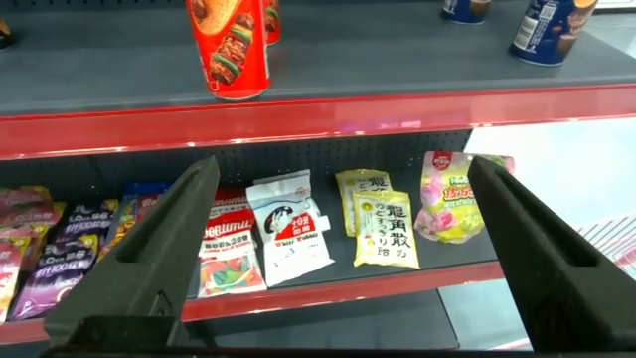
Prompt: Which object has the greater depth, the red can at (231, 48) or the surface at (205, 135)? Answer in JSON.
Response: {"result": "surface at (205, 135)"}

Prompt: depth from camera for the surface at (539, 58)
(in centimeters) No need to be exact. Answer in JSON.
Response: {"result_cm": 41}

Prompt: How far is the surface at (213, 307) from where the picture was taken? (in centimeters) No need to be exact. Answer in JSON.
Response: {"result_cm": 63}

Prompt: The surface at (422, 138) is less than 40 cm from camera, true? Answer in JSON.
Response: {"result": false}

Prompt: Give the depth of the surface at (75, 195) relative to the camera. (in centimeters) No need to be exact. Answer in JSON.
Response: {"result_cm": 78}

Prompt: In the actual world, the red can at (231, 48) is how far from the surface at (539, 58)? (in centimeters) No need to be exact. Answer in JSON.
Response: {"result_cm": 38}

